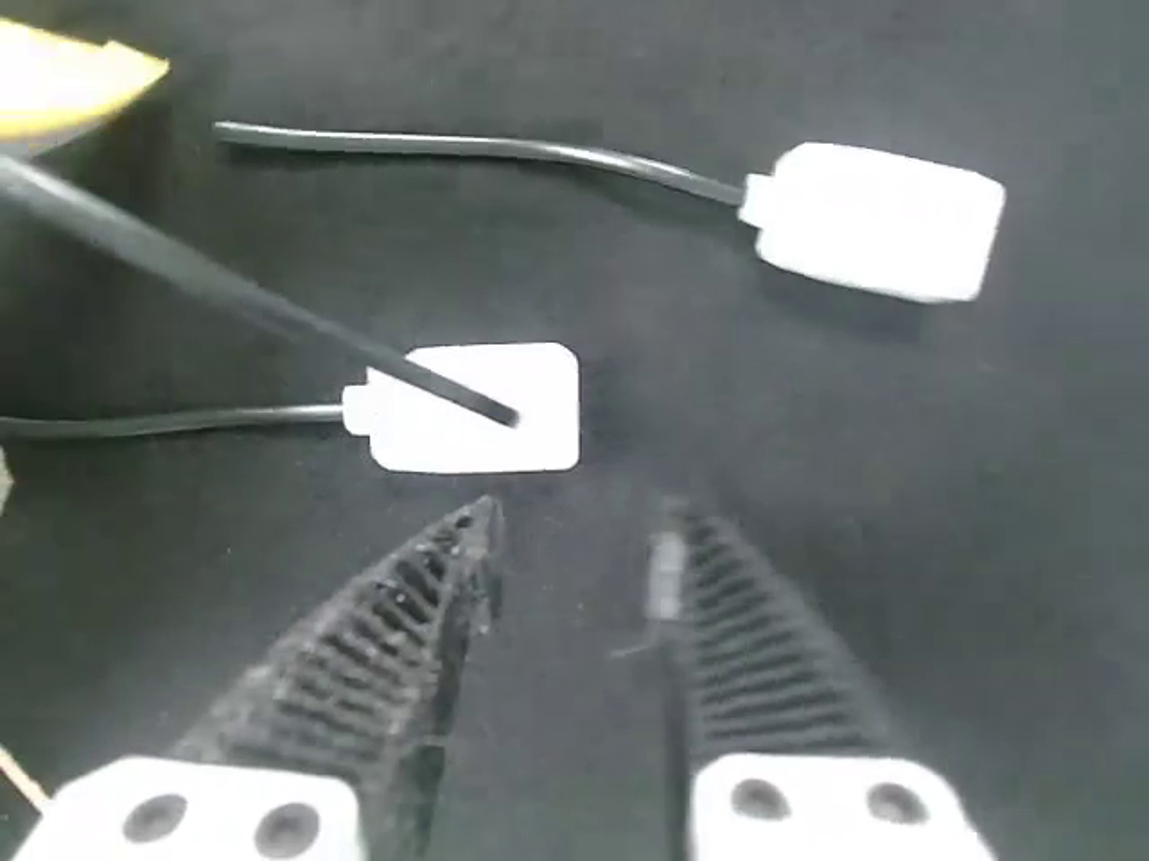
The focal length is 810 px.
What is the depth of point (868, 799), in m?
0.076
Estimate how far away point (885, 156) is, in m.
0.199
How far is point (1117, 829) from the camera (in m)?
0.247
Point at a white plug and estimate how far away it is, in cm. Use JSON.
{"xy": [851, 216], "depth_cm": 19.9}
